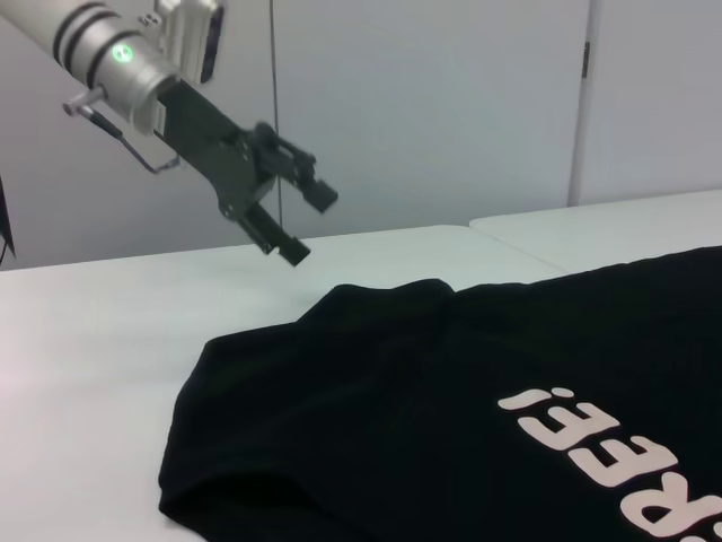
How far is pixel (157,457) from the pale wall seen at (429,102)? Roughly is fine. 597 millimetres
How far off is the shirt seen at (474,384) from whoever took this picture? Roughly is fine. 451 millimetres
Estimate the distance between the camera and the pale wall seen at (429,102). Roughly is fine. 852 millimetres
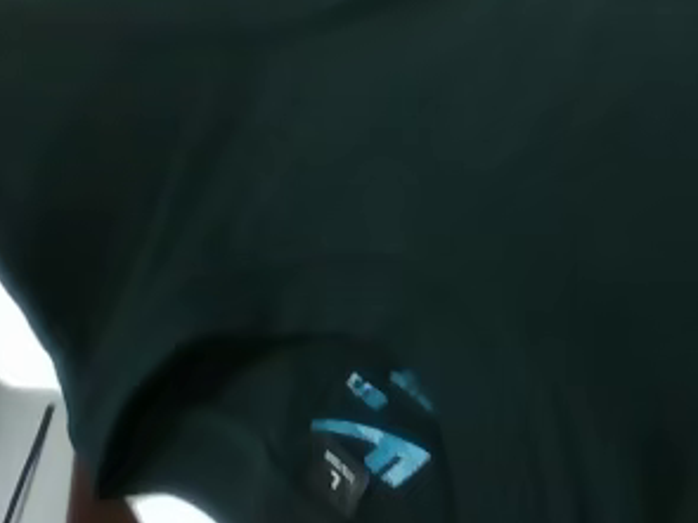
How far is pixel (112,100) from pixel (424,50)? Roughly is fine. 123 millimetres
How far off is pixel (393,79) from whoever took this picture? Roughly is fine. 413 millimetres
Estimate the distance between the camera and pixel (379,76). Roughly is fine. 416 millimetres
